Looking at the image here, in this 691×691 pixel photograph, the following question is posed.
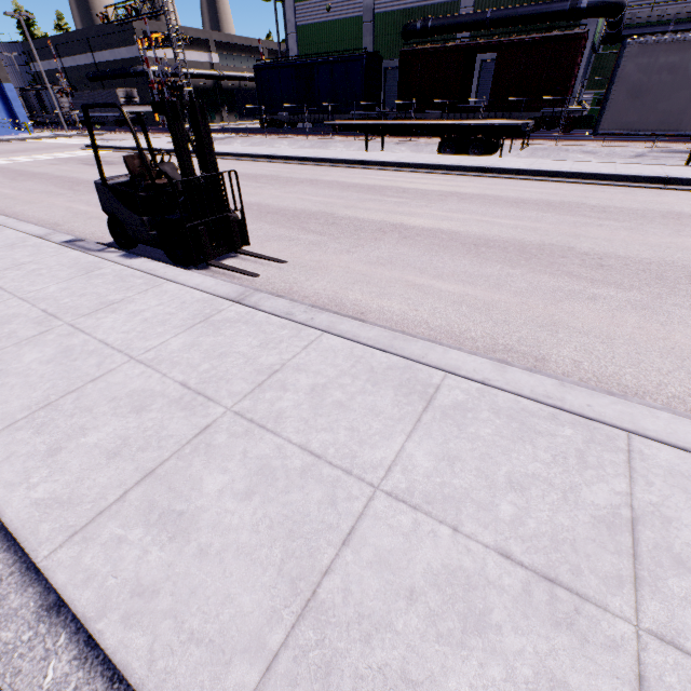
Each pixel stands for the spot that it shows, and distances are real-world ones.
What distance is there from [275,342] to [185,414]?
1.06m

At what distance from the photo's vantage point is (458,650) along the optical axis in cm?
142

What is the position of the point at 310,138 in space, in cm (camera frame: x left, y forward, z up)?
(261, 2572, 1539)

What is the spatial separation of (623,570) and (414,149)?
2313 centimetres

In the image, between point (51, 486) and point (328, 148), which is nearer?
point (51, 486)

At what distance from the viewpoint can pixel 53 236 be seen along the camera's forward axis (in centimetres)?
621

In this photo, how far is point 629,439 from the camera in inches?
89.9

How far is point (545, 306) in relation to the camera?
4344 millimetres

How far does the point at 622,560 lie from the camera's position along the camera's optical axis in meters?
1.69

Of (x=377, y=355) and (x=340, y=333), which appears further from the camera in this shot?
(x=340, y=333)

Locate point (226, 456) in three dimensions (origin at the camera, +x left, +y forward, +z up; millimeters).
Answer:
(774, 2242, -718)

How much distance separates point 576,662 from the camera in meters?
1.38

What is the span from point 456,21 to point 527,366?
31644mm

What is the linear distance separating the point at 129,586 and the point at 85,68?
7210 cm

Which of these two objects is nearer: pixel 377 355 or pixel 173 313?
pixel 377 355

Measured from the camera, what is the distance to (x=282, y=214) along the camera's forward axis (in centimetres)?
834

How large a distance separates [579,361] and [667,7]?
46.9m

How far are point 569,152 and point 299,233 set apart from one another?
57.3 feet

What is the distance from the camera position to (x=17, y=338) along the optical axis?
3473mm

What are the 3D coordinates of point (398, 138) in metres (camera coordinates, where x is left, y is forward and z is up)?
(-3.57, 23.06, 13.80)

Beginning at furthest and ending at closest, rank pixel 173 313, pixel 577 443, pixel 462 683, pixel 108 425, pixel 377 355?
pixel 173 313 → pixel 377 355 → pixel 108 425 → pixel 577 443 → pixel 462 683

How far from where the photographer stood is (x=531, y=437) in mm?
2314

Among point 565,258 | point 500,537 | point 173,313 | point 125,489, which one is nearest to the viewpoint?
point 500,537
